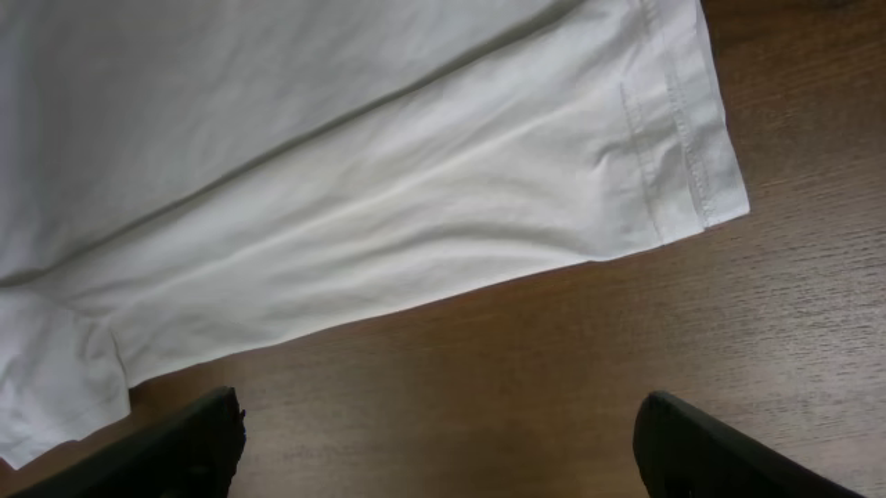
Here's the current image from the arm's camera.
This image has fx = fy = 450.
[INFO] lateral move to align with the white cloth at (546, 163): Right by 5.7cm.
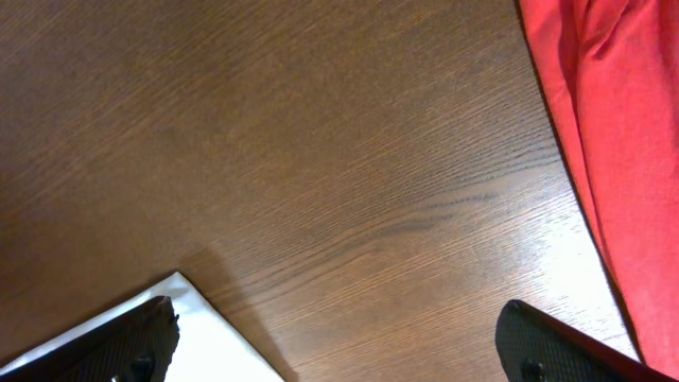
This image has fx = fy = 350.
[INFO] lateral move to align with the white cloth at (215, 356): Left by 11.6cm.
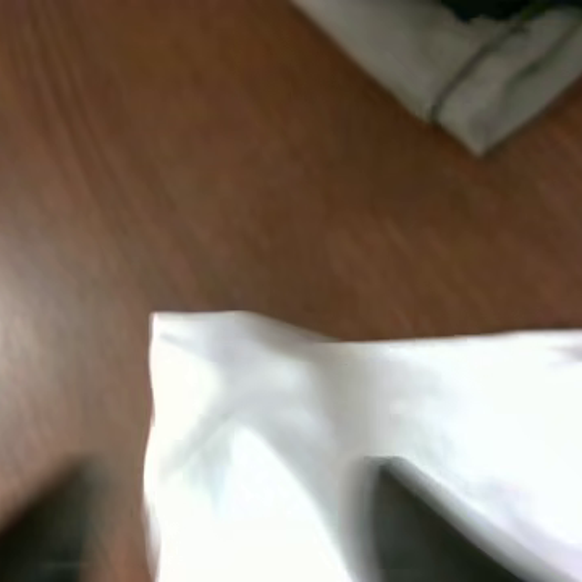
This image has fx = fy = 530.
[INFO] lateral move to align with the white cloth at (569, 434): Right by 12.5cm.
